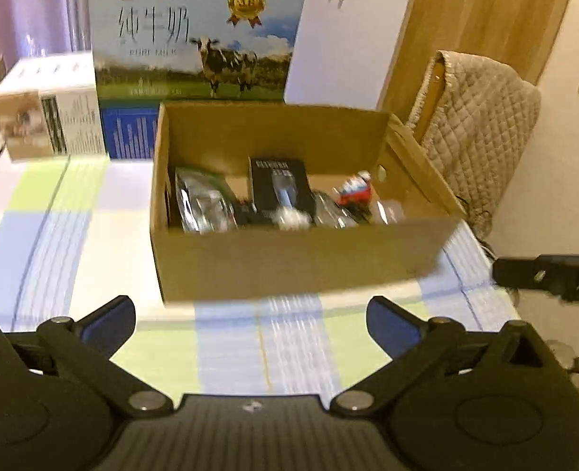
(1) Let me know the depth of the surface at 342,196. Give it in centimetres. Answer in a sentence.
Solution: The surface at 342,196 is at a depth of 51.1 centimetres.
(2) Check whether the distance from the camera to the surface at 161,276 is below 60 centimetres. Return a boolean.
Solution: True
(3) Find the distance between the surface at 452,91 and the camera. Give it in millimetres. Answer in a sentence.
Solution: The z-distance from the camera to the surface at 452,91 is 670 millimetres.
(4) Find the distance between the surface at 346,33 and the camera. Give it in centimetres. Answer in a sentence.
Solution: Relative to the camera, the surface at 346,33 sits at a depth of 85.9 centimetres.
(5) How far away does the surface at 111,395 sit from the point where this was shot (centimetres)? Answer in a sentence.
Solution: From the viewpoint of this photo, the surface at 111,395 is 5.9 centimetres away.
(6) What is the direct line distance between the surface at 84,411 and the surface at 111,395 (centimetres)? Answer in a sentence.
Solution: The straight-line distance between the surface at 84,411 and the surface at 111,395 is 0.8 centimetres.
